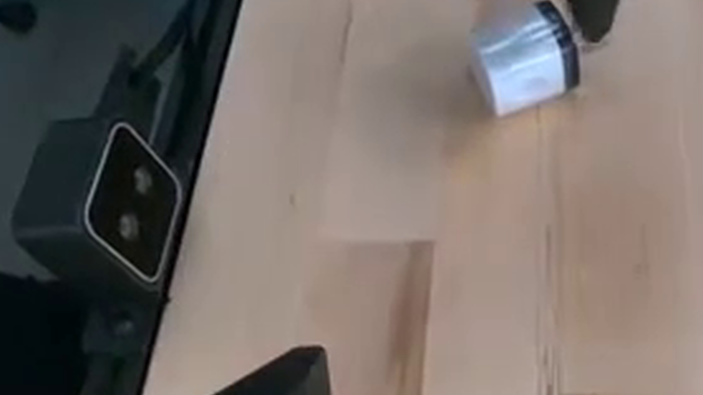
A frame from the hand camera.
Need depth of the spot at (674, 265) from the camera. (Unit: mm) No need to be exact. Return JSON. -> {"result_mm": 260}
Need depth of the spot at (495, 31) from the camera. (Unit: mm) No need to be exact. Return JSON. -> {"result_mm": 296}
Need depth of the spot at (522, 255) from the camera. (Unit: mm) No need to be exact. Return JSON. -> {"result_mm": 277}
